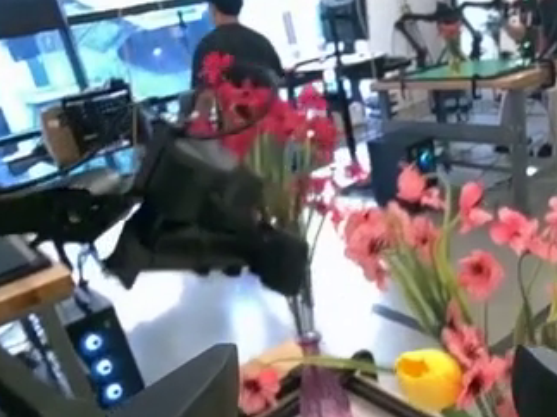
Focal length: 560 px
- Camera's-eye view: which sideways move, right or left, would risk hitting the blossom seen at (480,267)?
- right
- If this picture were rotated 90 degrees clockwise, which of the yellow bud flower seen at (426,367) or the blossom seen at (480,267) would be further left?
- the yellow bud flower
